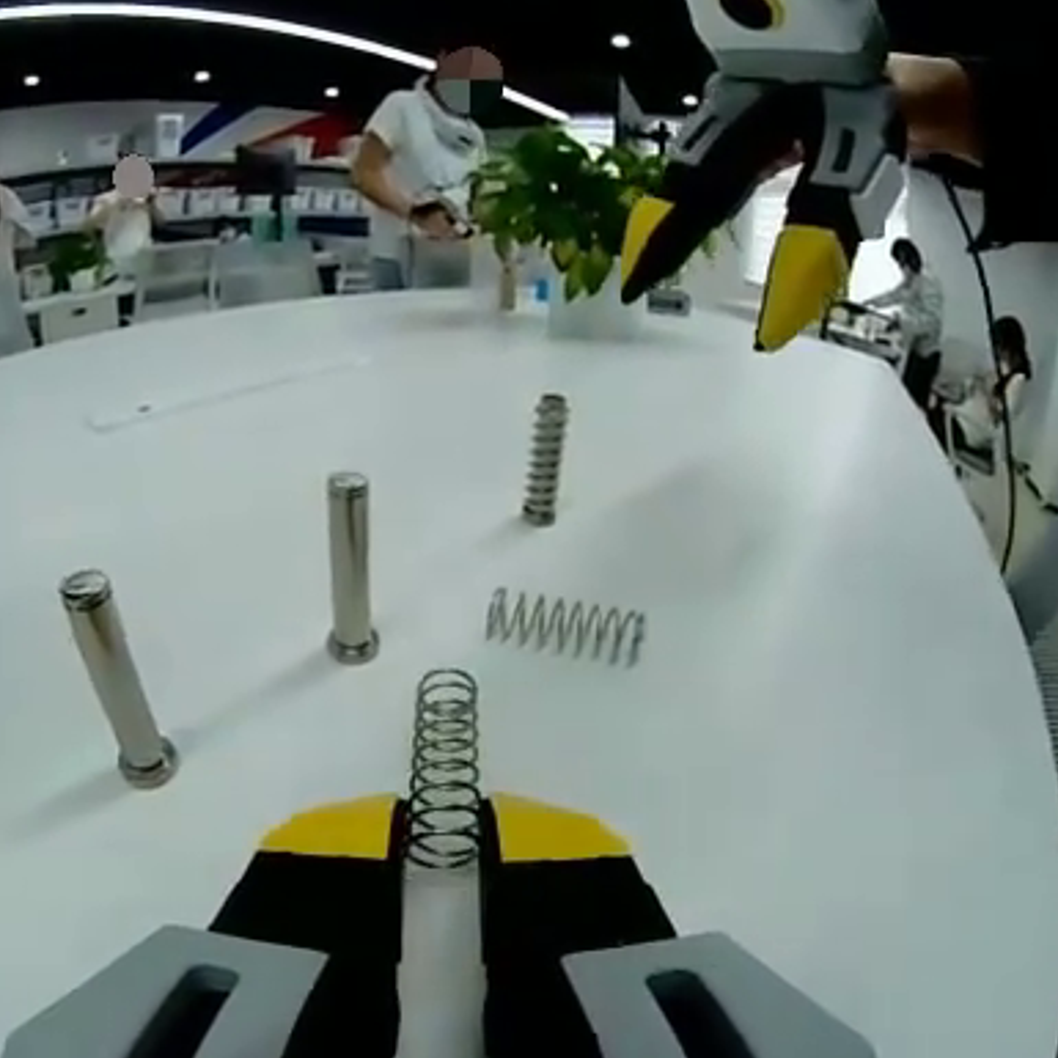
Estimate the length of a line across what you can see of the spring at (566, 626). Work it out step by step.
True size ≈ 5.5 cm
Endpoints: (487, 612), (641, 640)
Apparent size = √((641 − 487)² + (640 − 612)²) = 157 px
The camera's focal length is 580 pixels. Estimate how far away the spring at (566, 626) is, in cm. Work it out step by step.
Distance = focal length × true size ÷ apparent size = 580 × 5.5 ÷ 157 = 20.3 cm
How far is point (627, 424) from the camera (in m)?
0.421
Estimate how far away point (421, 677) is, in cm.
17.4
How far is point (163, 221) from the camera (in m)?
4.317
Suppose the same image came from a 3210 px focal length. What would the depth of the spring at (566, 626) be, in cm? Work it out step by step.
Distance = focal length × true size ÷ apparent size = 3210 × 5.5 ÷ 157 = 112.5 cm
